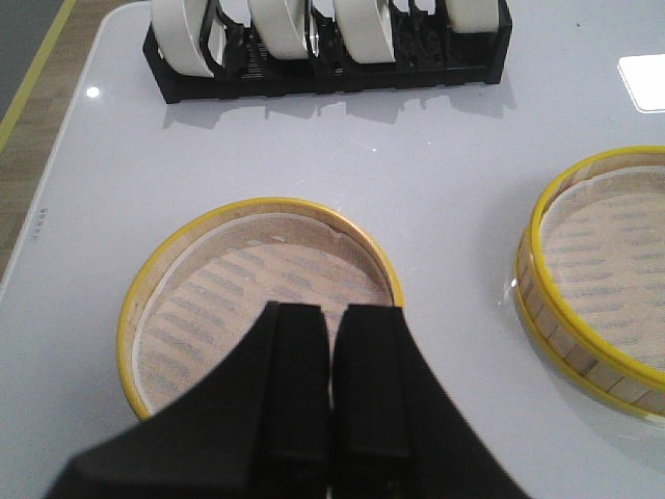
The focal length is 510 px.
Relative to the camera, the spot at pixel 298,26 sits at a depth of 57.5 centimetres.
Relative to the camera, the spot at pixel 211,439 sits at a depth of 6.9 centimetres.
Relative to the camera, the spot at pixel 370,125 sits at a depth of 58.4 centimetres.
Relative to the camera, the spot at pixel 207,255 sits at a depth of 47.1 centimetres.
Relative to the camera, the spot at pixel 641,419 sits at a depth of 38.5 centimetres.
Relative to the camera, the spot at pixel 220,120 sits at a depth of 60.9 centimetres.
